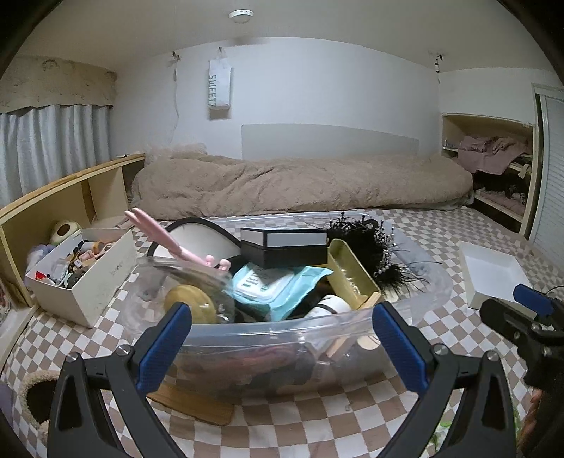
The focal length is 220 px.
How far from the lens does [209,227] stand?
337 mm

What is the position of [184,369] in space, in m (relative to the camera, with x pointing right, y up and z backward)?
(-0.127, -0.172, -0.231)

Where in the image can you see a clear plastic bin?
(246, 334)

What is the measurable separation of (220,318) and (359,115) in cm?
131.5

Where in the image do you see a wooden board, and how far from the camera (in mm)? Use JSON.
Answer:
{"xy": [197, 405], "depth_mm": 238}

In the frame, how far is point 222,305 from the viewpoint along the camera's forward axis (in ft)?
0.66

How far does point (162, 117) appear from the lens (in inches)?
38.70

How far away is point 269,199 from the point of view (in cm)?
94.1

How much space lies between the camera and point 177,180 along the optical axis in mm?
880

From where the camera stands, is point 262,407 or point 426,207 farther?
point 426,207

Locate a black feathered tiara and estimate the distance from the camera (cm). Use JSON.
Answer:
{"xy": [374, 243], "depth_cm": 30.9}

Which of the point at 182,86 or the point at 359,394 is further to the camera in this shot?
the point at 182,86

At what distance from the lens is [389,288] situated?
0.920 feet

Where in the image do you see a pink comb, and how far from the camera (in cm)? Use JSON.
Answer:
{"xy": [165, 239], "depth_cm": 18.6}

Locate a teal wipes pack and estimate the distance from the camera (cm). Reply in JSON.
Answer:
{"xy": [271, 286], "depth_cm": 26.7}

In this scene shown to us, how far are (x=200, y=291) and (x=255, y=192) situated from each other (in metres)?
0.79

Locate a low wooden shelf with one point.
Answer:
(63, 197)

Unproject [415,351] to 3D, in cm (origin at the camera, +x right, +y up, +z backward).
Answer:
(5.3, -4.3, -6.4)

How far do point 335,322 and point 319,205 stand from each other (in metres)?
0.81

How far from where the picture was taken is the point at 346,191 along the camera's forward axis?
92.2 cm

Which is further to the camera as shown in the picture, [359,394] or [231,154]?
[231,154]

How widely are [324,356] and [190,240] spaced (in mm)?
250

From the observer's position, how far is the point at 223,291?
20.8 cm
